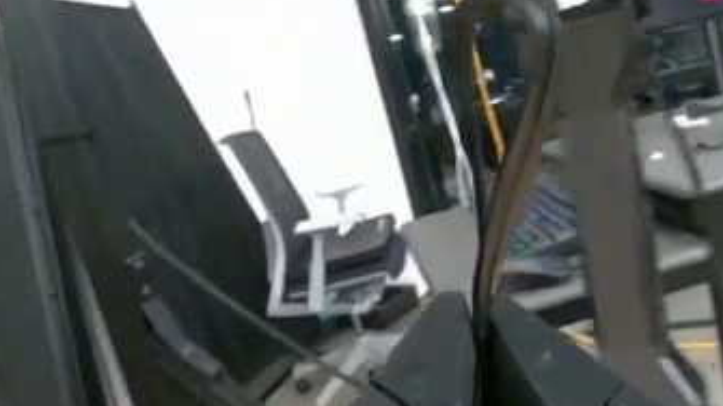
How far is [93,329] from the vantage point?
2.790 meters

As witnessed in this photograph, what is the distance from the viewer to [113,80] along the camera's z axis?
2833 mm

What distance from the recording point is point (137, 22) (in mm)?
3156

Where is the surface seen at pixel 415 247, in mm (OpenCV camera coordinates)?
(102, 81, 1287)

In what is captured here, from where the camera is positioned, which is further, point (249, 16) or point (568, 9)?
point (249, 16)

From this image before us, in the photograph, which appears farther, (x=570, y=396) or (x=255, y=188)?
(x=255, y=188)

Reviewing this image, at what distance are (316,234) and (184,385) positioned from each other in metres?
2.126

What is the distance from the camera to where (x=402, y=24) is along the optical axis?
339.4cm

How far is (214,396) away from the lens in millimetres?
523

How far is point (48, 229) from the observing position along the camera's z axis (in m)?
2.632

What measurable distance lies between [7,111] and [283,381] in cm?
160.5

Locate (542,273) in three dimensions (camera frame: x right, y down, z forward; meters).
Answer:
(0.237, 0.091, 0.892)

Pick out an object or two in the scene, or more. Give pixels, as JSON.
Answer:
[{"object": "thin handle", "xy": [544, 91]}]

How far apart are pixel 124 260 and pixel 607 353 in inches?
13.49

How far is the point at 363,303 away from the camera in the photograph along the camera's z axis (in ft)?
8.880

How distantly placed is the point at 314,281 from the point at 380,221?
520mm

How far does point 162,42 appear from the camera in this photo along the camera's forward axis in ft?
11.037

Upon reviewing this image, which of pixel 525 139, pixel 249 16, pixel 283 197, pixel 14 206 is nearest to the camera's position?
pixel 525 139
